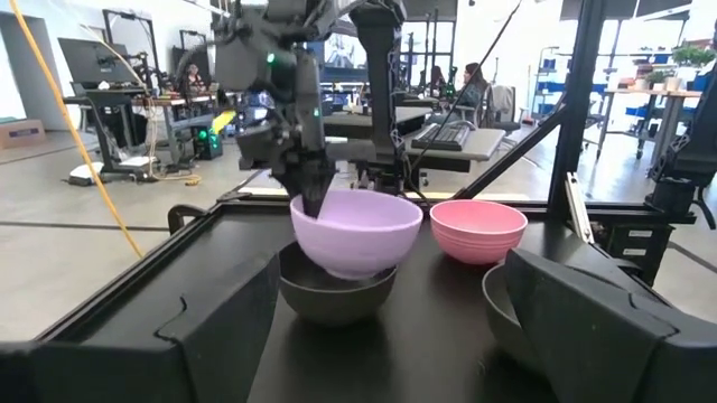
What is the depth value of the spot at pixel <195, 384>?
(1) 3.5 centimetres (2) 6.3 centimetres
2
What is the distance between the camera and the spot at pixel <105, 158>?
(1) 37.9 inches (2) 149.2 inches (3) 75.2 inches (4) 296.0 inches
2
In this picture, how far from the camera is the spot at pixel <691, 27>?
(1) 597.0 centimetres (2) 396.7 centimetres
2
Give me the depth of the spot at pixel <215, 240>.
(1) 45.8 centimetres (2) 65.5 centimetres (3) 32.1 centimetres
2
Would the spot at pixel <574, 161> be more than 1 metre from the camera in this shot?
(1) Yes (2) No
2
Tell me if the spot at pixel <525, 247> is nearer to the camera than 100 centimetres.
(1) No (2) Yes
2
